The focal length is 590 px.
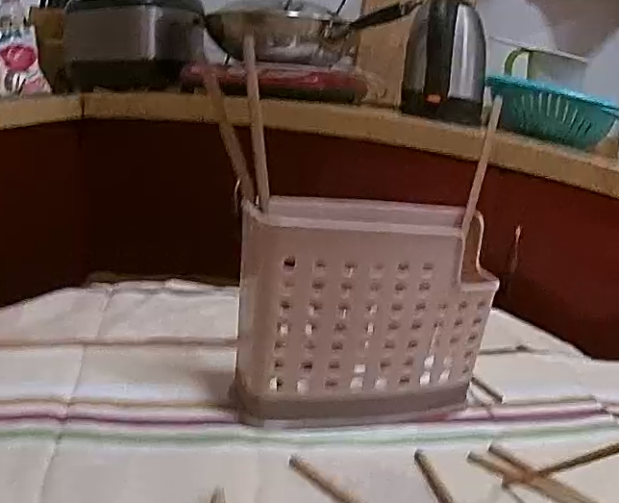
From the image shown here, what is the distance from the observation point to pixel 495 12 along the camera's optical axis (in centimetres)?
126.3

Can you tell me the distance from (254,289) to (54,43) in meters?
1.09

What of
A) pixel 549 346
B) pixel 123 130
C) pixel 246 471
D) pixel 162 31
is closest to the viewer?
pixel 246 471

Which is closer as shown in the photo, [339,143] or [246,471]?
[246,471]

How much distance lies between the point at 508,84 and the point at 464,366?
786mm

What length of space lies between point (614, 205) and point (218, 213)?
0.62 meters

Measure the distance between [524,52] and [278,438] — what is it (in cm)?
100.8

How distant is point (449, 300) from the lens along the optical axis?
401 millimetres

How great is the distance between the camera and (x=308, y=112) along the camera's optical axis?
876 millimetres

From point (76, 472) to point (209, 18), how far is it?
3.217ft

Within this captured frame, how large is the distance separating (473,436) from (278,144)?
0.60 meters

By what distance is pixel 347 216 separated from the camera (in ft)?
1.37

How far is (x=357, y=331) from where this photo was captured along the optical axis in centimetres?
38.4

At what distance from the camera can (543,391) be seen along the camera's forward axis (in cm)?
48.9

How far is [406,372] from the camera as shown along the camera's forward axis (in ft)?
1.34

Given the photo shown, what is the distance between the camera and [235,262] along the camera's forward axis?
98.3 centimetres

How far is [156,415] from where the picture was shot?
385mm

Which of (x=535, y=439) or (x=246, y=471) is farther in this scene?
(x=535, y=439)

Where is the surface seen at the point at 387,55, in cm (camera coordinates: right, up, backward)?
(18.6, 45.2, -130.1)

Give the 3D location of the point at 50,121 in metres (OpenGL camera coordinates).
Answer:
(-0.423, 0.237, -0.924)

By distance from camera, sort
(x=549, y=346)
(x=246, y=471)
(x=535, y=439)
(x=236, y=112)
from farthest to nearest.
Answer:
(x=236, y=112), (x=549, y=346), (x=535, y=439), (x=246, y=471)

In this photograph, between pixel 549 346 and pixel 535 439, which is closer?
pixel 535 439

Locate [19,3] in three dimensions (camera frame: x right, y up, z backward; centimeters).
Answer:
(-63.8, 62.3, -119.6)
